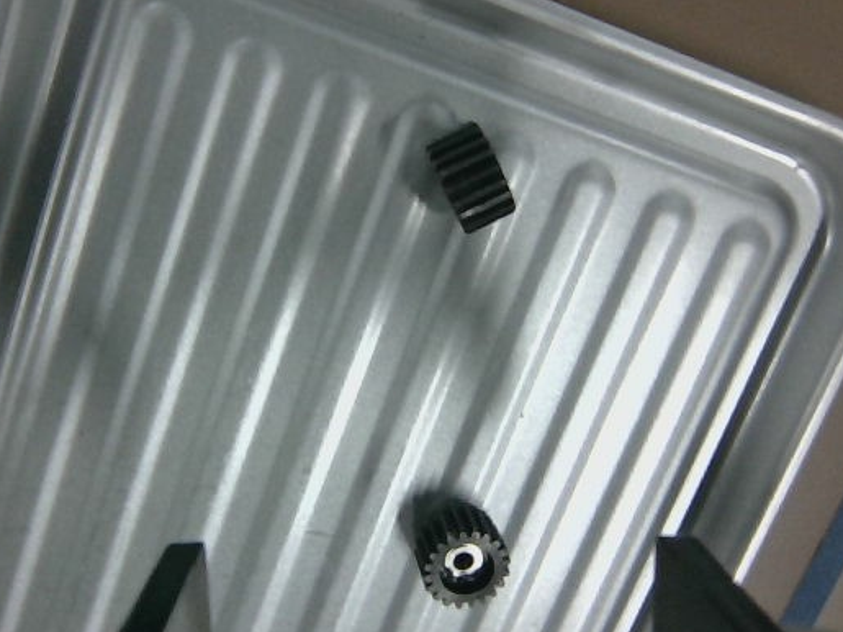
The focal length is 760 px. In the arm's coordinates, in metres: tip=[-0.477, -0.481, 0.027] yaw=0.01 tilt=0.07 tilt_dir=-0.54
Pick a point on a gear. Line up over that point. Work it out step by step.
Gear: pixel (462, 554)
Where the gripper would land: (411, 501)
Error right in the picture ≈ 0.012 m
Error up in the picture ≈ -0.011 m
Picture right, in the arm's axes = (cos(yaw), sin(yaw)) = (cos(0.01), sin(0.01)) = (1.000, 0.010)
Picture up, in the arm's axes = (-sin(yaw), cos(yaw)) = (-0.010, 1.000)
Move = error right × picture right + error up × picture up = 0.012 × (1.000, 0.010) + (-0.011) × (-0.010, 1.000) = (0.012, -0.011) m
New position = tip + move = (-0.477, -0.481) + (0.012, -0.011) = (-0.465, -0.492) m
Distance to move = √(0.012² + (-0.011)²) = 0.016 m
Already lined up (within 0.02 m)? 0.016 < 0.02, so yes
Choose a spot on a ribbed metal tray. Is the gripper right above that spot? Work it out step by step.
Ribbed metal tray: pixel (215, 321)
Where the gripper would land: (411, 501)
Error right in the picture ≈ -0.045 m
Error up in the picture ≈ 0.047 m
Picture right, in the arm's axes = (cos(yaw), sin(yaw)) = (cos(0.01), sin(0.01)) = (1.000, 0.010)
Picture up, in the arm's axes = (-sin(yaw), cos(yaw)) = (-0.010, 1.000)
Move = error right × picture right + error up × picture up = -0.045 × (1.000, 0.010) + 0.047 × (-0.010, 1.000) = (-0.045, 0.047) m
New position = tip + move = (-0.477, -0.481) + (-0.045, 0.047) = (-0.522, -0.434) m
Distance to move = √((-0.045)² + 0.047²) = 0.065 m
Lined up (within 0.02 m)? 0.065 ≥ 0.02, so no
